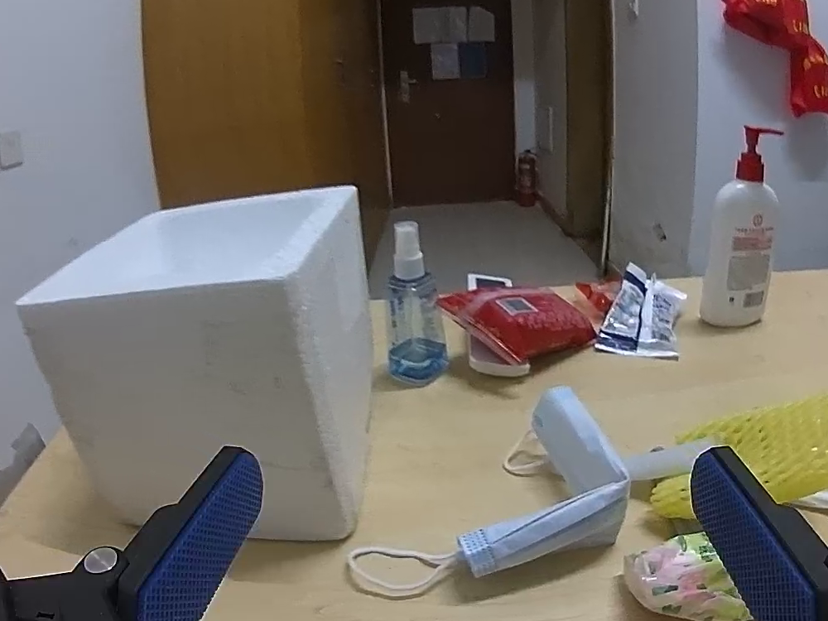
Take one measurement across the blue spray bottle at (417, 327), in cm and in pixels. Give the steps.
Actual size ≈ 13.1 cm
Edges: (417, 225), (417, 387)
Apparent size = 387 - 225 = 162 px
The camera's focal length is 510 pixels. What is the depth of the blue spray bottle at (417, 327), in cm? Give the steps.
Distance from the camera = focal length × actual size / apparent size = 510 × 13.1 / 162 = 41.2 cm
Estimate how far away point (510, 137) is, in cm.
400.9
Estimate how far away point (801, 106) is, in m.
1.408
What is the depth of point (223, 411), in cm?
21.8
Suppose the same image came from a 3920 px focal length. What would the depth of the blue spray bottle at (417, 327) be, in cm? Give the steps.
Distance from the camera = focal length × actual size / apparent size = 3920 × 13.1 / 162 = 317.0 cm
